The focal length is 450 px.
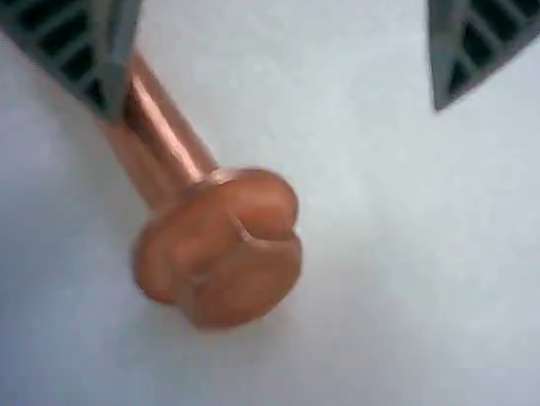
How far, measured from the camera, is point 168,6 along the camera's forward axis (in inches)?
4.54

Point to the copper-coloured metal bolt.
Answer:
(212, 244)

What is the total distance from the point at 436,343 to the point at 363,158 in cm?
6.6

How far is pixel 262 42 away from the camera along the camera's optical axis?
112 mm

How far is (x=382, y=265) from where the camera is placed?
13.4 centimetres

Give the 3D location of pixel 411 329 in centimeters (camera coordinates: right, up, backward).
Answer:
(4.4, -3.9, -14.2)

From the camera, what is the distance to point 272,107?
0.120 m

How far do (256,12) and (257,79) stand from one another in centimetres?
1.7

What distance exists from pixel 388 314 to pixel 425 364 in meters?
0.022

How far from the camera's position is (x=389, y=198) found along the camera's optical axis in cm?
12.2

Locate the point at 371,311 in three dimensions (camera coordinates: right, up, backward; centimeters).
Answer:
(3.2, -3.4, -14.4)

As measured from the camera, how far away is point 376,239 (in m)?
0.130

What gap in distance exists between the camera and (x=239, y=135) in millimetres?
128

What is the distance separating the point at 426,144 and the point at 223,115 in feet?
0.180

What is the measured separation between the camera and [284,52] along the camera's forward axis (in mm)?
112
